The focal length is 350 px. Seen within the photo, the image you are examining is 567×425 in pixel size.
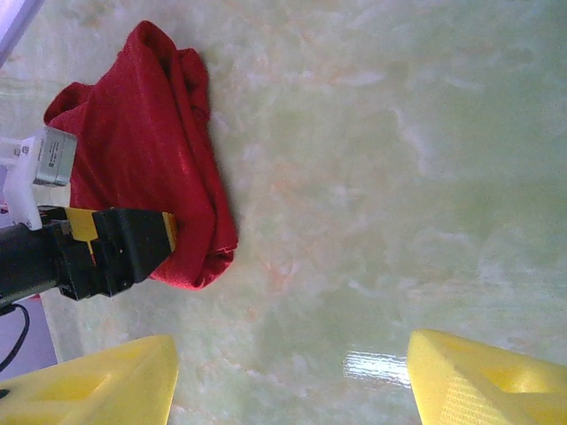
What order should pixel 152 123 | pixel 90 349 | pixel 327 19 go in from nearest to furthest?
pixel 327 19
pixel 152 123
pixel 90 349

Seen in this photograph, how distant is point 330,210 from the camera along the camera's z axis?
23.0 cm

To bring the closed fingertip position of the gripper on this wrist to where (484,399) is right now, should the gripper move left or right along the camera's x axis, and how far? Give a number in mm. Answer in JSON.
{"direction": "right", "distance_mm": 32}

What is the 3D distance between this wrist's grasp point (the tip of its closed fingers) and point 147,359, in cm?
3.7

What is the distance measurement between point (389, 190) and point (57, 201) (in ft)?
1.64

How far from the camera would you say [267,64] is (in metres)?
0.24

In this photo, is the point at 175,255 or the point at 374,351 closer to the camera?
the point at 374,351

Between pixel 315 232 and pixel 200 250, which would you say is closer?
pixel 315 232

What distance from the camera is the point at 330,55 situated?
0.691ft

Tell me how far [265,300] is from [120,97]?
0.23 metres

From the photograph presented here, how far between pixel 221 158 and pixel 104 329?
1.158ft

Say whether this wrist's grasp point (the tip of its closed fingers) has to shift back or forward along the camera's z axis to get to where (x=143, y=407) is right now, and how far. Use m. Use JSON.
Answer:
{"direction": "back", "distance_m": 0.019}

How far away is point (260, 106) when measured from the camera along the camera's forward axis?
0.818 feet

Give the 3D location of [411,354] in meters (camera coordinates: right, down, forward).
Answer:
(0.033, 0.038, 0.091)

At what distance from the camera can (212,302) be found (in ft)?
1.06

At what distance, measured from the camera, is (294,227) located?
0.819 ft

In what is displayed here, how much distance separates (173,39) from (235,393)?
0.33 meters

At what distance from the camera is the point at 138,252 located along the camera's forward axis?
26.1cm

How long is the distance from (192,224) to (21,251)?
11.9 centimetres

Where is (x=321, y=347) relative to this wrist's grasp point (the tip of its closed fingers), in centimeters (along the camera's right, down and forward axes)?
(2.4, 6.3, 16.1)

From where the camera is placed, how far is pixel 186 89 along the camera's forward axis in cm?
27.4

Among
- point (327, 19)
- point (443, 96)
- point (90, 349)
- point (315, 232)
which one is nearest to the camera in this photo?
point (443, 96)

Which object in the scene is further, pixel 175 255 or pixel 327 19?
pixel 175 255

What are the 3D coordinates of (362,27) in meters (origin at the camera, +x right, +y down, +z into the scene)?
(0.044, -0.106, 0.196)

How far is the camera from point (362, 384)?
0.781 ft

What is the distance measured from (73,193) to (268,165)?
0.26m

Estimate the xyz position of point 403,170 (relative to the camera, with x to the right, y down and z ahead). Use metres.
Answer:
(0.067, -0.024, 0.196)
